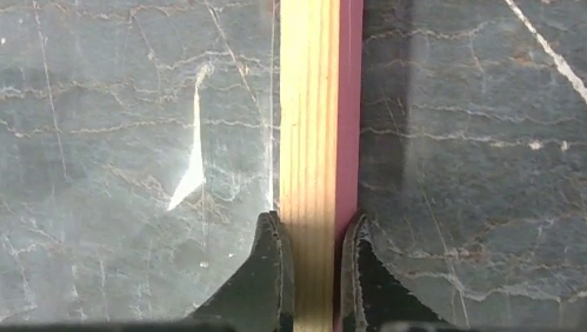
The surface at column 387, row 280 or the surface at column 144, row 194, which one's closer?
The surface at column 387, row 280
